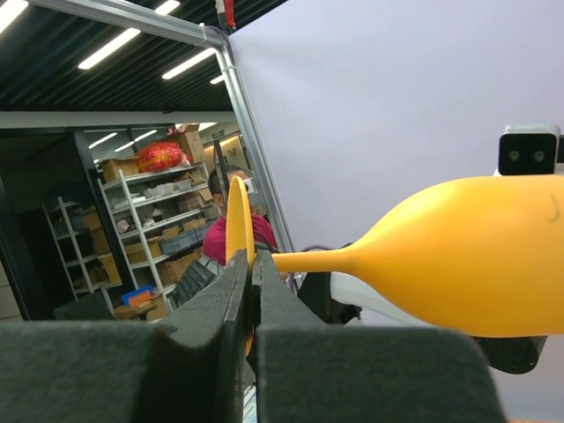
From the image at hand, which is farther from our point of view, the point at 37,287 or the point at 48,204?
the point at 48,204

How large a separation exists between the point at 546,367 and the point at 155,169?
13.750 feet

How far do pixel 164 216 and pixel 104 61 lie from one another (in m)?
1.848

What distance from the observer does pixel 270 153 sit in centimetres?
91.0

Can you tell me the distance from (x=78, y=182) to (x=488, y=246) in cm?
463.7

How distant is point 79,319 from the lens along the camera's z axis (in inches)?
114.25

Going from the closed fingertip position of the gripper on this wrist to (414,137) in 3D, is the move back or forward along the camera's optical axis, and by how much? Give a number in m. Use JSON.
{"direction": "forward", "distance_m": 0.608}

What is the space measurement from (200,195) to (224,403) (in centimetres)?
492.1

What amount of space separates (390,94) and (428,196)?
635mm

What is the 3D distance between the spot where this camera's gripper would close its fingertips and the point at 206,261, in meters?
0.904

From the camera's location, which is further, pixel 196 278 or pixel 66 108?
pixel 66 108

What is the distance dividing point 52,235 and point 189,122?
227.9cm

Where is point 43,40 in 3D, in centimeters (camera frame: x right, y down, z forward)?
(-176.6, -126.3, 271.1)

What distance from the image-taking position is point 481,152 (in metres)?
0.709

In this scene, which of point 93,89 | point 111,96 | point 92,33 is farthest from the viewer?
point 111,96

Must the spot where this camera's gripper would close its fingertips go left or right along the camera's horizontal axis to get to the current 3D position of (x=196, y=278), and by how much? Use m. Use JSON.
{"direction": "left", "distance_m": 0.213}

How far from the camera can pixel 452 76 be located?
2.307ft

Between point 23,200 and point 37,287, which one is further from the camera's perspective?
point 23,200

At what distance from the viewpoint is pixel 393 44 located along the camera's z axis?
737 mm

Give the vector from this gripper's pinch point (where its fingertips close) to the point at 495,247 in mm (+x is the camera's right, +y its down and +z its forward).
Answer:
(99, -4, 10)

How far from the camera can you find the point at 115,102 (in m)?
4.265

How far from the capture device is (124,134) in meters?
4.574

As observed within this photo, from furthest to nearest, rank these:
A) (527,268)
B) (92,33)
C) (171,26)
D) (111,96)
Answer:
(111,96)
(92,33)
(171,26)
(527,268)

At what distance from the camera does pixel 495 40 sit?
0.662 metres

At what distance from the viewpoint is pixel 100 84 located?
3737 millimetres

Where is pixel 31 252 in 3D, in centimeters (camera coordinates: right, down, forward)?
(-263.6, 43.1, 386.3)

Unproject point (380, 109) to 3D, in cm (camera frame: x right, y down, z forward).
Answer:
(19.8, -20.7, 77.4)
